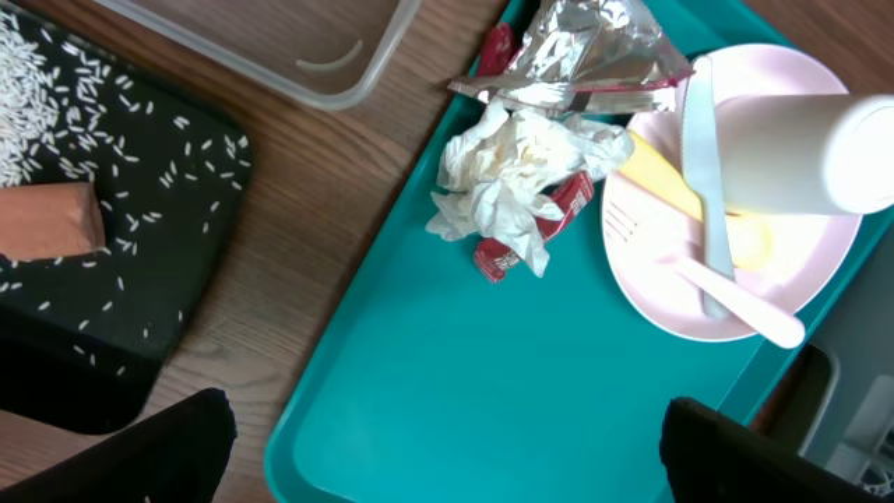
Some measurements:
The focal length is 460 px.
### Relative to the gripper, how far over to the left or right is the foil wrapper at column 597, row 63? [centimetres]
Right by 7.9 centimetres

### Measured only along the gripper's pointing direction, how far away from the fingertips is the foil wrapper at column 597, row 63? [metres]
0.187 metres

